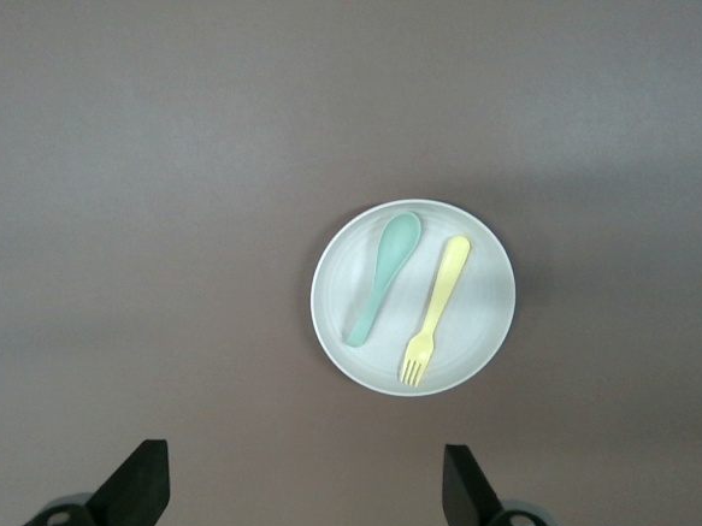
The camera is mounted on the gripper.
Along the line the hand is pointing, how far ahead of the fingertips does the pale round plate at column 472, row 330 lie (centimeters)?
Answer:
Roughly 31.8 centimeters.
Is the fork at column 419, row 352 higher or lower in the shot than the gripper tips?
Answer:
The fork at column 419, row 352 is higher in the shot.
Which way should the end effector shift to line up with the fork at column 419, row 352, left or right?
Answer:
Pretty sure it's right.
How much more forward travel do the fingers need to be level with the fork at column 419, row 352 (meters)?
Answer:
0.320 meters along the approach axis.
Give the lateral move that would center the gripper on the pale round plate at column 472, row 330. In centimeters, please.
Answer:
15.0 centimeters to the right, approximately.
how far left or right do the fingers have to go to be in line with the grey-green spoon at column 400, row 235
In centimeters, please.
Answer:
Something like 7.1 centimeters to the right.
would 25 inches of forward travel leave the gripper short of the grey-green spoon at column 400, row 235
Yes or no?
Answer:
No
